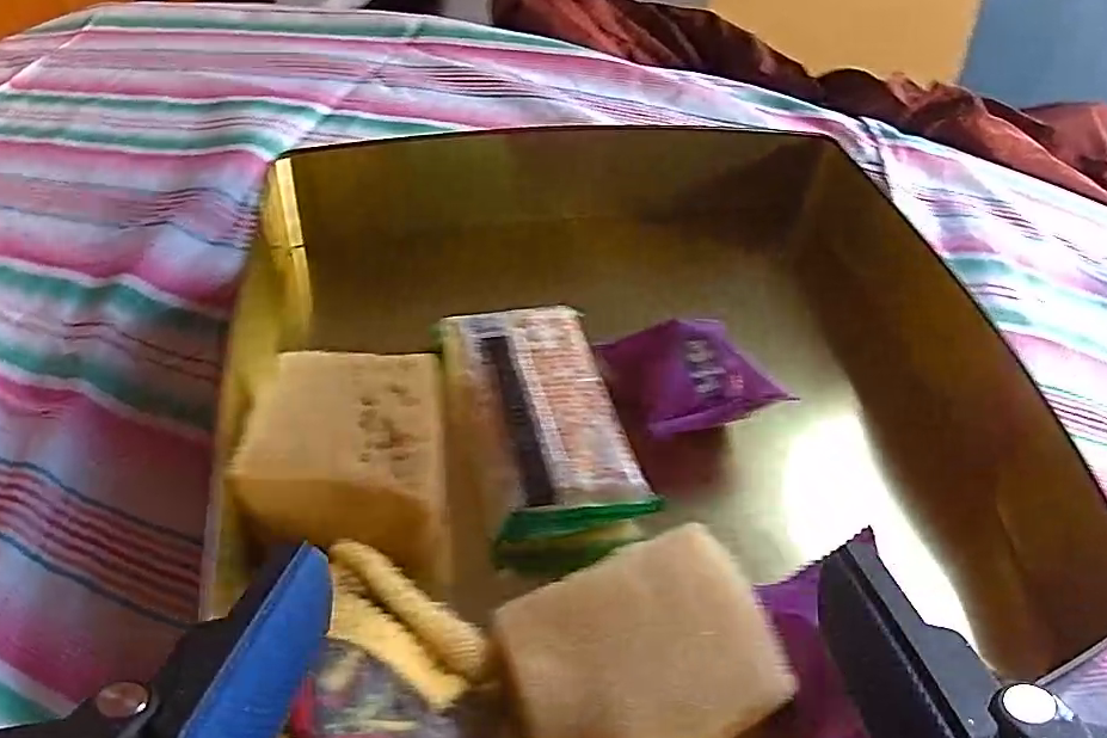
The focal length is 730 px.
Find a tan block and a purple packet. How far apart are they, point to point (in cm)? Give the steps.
Tan block: pixel (644, 659), depth ≈ 16.6 cm
Purple packet: pixel (689, 377), depth ≈ 25.1 cm
Difference in the image plane ≈ 6.9 cm
Depth difference = 25.1 - 16.6 = 8.5 cm
Total distance = √(difference in the image plane² + depth difference²) = √(6.9² + 8.5²) = 10.9 cm
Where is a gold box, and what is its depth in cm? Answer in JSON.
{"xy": [971, 374], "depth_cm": 27.1}
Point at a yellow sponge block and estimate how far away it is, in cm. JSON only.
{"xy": [350, 455], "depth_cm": 20.6}
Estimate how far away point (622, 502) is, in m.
0.22
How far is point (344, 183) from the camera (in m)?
0.31
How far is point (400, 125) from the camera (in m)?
0.42
